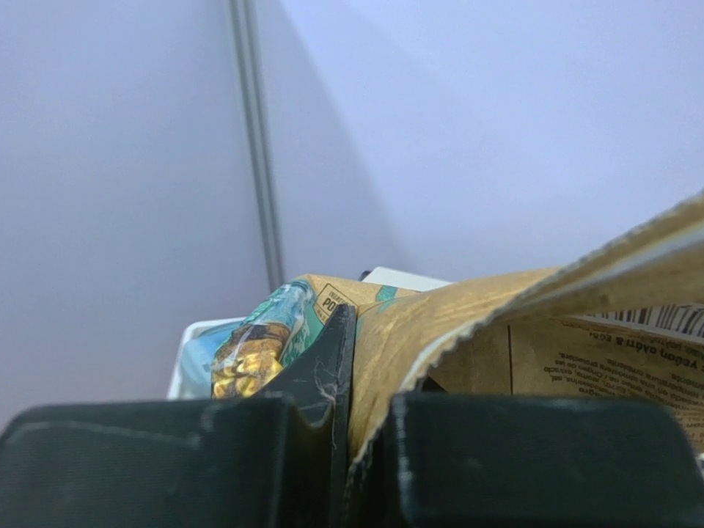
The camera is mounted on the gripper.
The surface at (106, 323) lies at roughly 749 mm from the camera.
The distance from the surface at (372, 211) to the surface at (510, 127) is 273 mm.
distance from the surface at (7, 389) to the surface at (40, 379) is roughly 41 mm
As far as I can tell, the surface at (372, 211) is 799 mm from the camera.
The surface at (510, 127) has a depth from the camera of 606 mm.
From the lens, the surface at (7, 389) is about 664 mm away.
As far as I can tell, the surface at (40, 379) is 695 mm from the camera.
The surface at (403, 142) appears at a camera distance of 708 mm.
